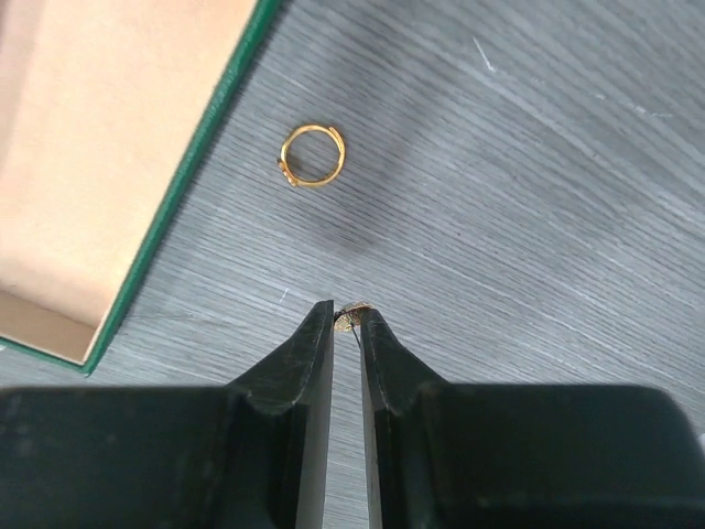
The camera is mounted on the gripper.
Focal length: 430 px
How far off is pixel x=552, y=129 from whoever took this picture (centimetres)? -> 14.9 cm
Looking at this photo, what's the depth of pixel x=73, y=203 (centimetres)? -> 15.0 cm
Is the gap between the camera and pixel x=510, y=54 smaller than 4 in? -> nope
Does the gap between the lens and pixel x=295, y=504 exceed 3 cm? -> yep
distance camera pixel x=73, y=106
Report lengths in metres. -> 0.133 m
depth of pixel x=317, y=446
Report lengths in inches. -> 3.4 in
